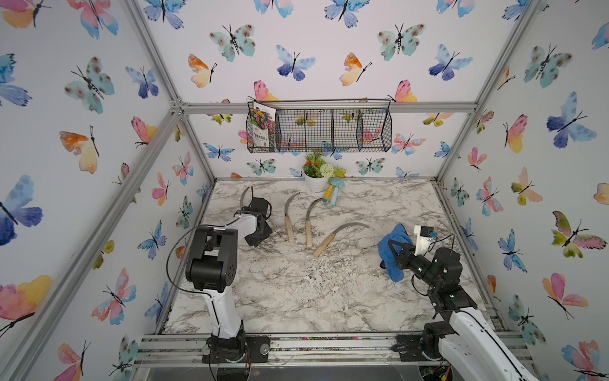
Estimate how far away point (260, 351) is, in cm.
74.3
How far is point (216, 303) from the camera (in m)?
0.56
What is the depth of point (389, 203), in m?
1.14
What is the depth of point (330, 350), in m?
0.76
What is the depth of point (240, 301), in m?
0.85
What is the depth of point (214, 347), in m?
0.66
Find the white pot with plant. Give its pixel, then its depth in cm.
(317, 173), 107.1 cm
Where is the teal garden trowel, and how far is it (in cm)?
(337, 182), 119.1 cm
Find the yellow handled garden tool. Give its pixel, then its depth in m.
(328, 192), 1.154 m
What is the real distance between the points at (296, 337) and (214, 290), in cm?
38.6
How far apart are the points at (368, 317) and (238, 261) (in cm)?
53.0
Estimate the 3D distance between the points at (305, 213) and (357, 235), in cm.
25.1
